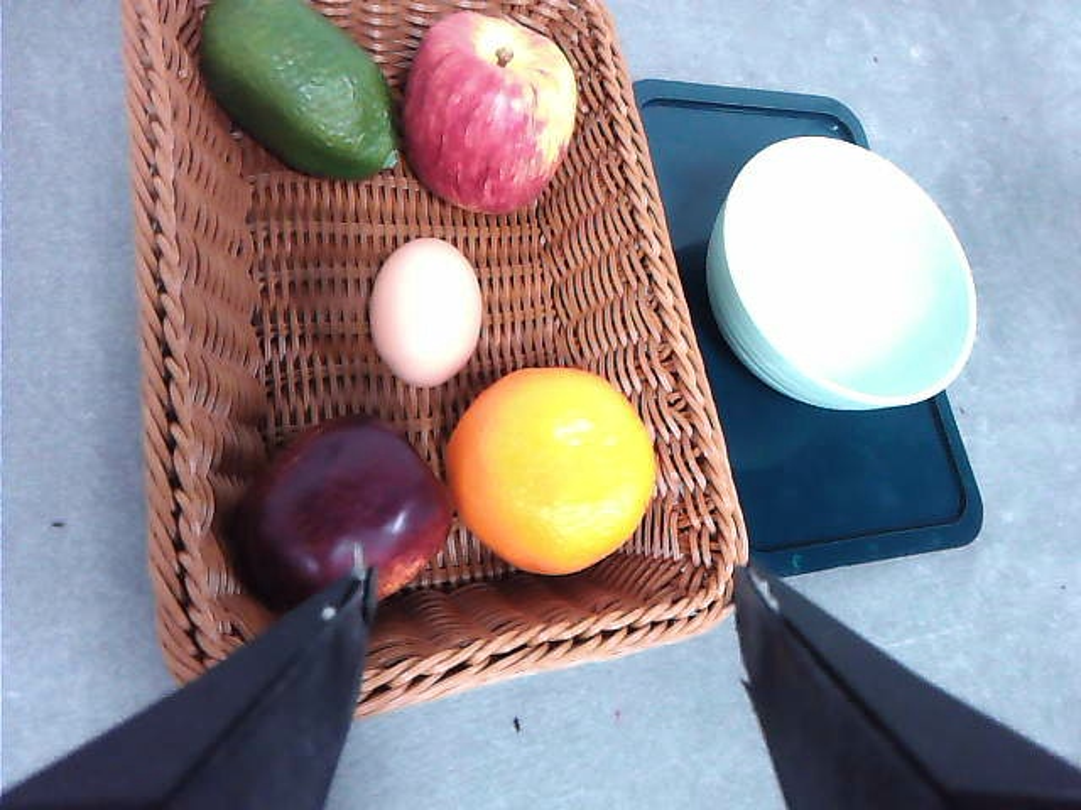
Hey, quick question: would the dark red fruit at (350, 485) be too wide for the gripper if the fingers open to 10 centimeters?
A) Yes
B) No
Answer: B)
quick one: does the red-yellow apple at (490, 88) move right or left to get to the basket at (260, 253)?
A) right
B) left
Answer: B)
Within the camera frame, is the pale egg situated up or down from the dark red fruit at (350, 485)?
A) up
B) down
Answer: A)
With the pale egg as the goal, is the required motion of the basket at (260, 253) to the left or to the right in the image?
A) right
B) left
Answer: A)
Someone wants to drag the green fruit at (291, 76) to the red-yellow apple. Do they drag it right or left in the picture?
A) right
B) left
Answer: A)
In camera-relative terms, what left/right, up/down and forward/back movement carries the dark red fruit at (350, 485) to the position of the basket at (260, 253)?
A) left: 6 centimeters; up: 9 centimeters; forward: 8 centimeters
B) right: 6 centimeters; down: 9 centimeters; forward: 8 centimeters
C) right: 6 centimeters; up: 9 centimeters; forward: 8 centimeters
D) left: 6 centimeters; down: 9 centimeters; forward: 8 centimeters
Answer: A)
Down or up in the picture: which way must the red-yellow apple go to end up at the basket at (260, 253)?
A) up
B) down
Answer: B)
